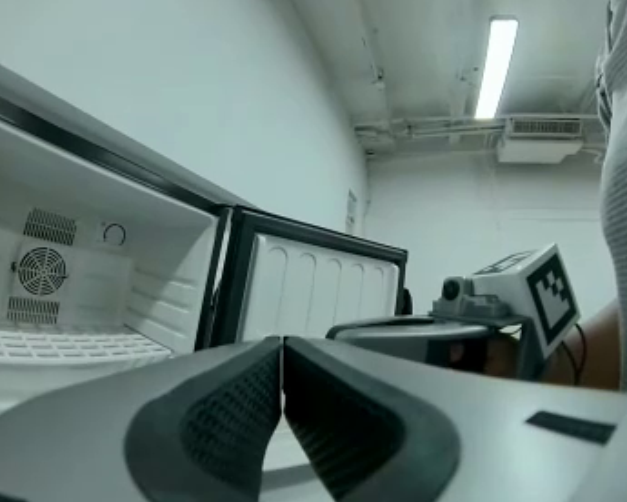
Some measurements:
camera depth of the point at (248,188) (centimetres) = 138.3
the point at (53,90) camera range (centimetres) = 47.4
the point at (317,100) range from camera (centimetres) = 206.1
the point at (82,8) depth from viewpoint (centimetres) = 45.2
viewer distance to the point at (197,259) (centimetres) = 43.0
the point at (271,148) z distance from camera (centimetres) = 153.4
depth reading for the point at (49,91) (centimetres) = 46.5
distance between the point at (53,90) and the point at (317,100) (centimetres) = 194.1
